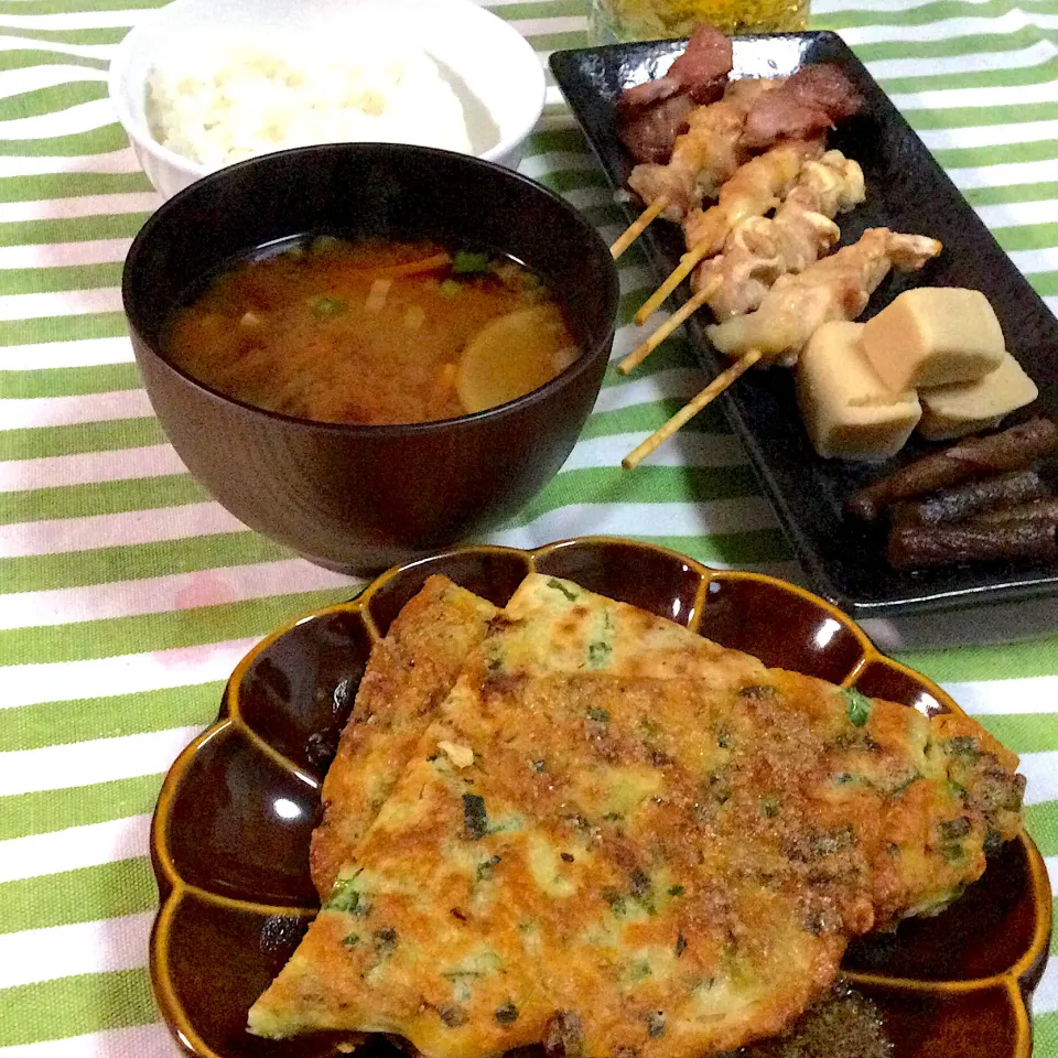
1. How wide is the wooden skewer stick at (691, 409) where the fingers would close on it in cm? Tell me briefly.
Around 0.3 centimeters, I'd say.
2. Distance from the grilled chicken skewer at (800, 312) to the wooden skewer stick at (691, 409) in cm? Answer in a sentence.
My estimate is 5.2 centimeters.
